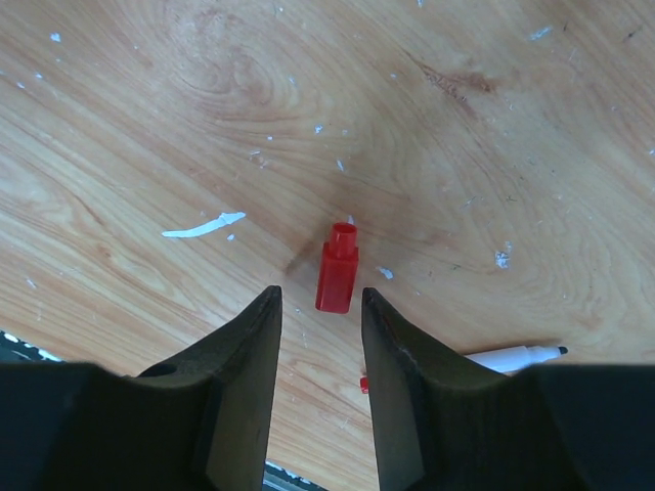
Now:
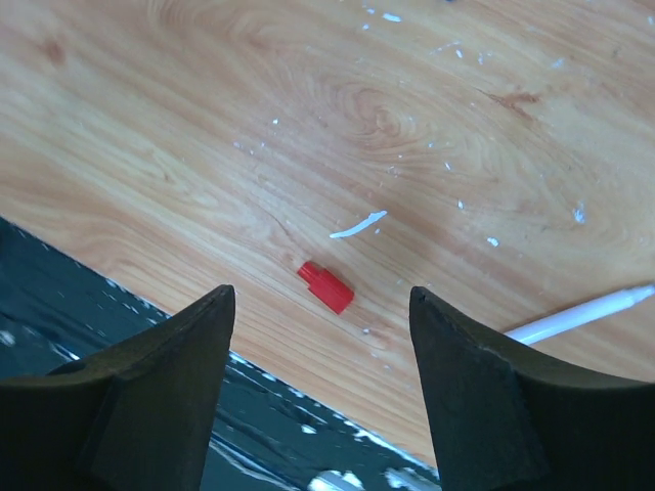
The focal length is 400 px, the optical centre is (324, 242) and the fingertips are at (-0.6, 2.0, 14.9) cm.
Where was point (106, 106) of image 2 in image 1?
out of view
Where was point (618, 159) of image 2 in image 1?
[574, 197]
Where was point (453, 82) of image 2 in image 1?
[369, 30]
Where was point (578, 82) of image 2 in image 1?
[560, 73]
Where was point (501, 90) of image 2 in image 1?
[443, 61]
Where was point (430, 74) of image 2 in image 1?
[332, 6]
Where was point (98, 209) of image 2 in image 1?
out of view
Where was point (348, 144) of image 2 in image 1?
[187, 104]
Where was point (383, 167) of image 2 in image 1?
[242, 150]
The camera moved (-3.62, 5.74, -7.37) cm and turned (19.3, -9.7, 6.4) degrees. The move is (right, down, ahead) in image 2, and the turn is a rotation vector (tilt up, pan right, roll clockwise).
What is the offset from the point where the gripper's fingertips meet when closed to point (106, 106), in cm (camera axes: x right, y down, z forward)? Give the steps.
In image 1: out of view, so can't triangulate
Depth by eye ≈ 23.5 cm
Right of the camera ≈ -13.0 cm
Down from the camera ≈ -8.1 cm
Offset = (right, down, depth) − fingertips = (-13.0, -8.1, 23.5) − (-0.6, 2.0, 14.9) = (-12.4, -10.1, 8.6) cm
Between the fingers? no
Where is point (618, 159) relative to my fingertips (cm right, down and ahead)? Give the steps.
In image 1: (574, 197)
Lens distortion: small
Corrected for the turn = (574, 197) rotated by (-19.3, 9.7, -6.4) degrees = (683, 300)
Parallax in y = 300 − 159 = 141 px
Pixels from centre = 300 − 242 = 58 px
Depth = (focal length × move down − pixels from centre × move ahead) ÷ parallax = (400 × 5.74 − 58 × (-7.37)) ÷ 141 = (2296 − (-427.46)) ÷ 141 = 2723.46 ÷ 141 = 19.3 cm
Right of the camera ≈ 14.4 cm
Down from the camera ≈ -4.1 cm
Offset = (right, down, depth) − fingertips = (14.4, -4.1, 19.3) − (-0.6, 2.0, 14.9) = (15.0, -6.1, 4.4) cm
Between the fingers? no
